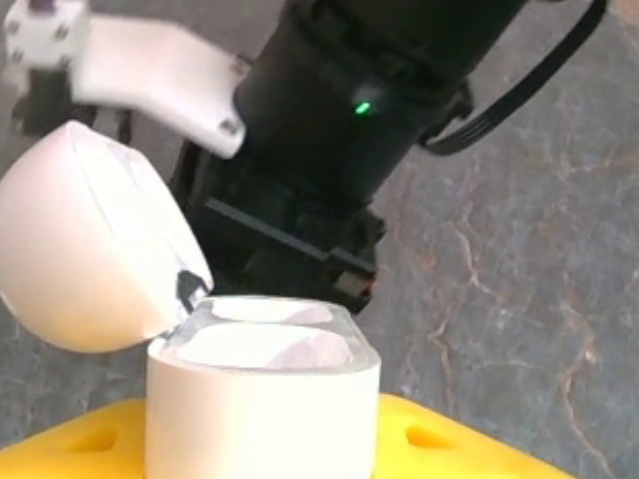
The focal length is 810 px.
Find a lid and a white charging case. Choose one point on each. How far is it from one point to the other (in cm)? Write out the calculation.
Lid: at (87, 240), depth ≈ 6.6 cm
White charging case: at (258, 477), depth ≈ 6.4 cm
Difference across the image ≈ 2.3 cm
Depth difference = 6.6 - 6.4 = 0.2 cm
Straight-line distance = sqrt(difference across the image^2 + depth difference^2) = sqrt(2.3^2 + 0.2^2) = 2.3 cm
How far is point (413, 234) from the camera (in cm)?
43.3
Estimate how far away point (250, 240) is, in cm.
23.3
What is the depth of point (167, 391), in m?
0.068
